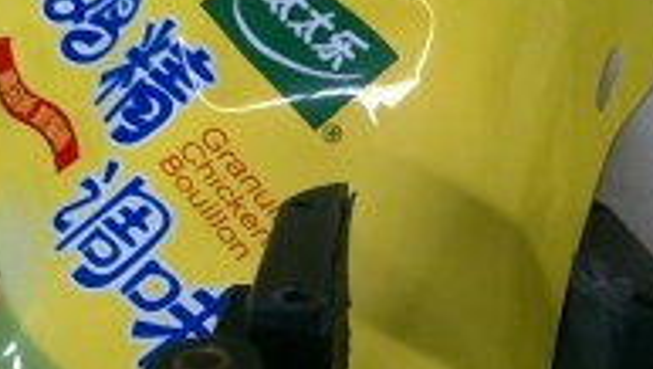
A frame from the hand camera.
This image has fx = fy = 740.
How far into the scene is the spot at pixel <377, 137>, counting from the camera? approx. 0.119 m
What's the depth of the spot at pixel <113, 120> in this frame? approx. 0.132 m
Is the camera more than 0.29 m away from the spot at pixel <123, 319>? nope
